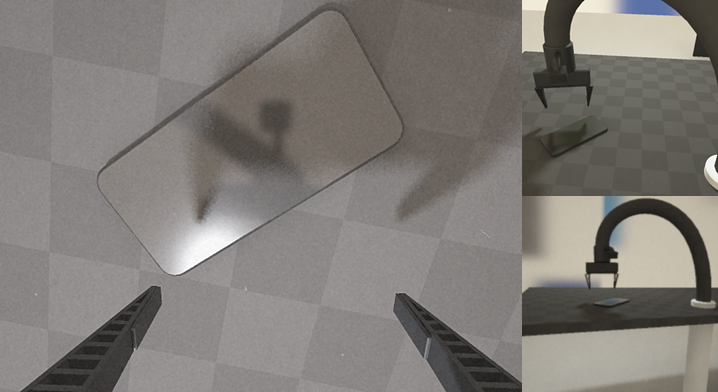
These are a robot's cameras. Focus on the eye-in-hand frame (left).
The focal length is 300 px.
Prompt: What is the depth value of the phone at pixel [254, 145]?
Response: It's 16.1 cm away.

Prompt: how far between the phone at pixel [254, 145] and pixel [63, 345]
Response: 19.0 cm or so.

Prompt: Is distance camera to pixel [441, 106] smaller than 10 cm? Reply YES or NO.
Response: NO

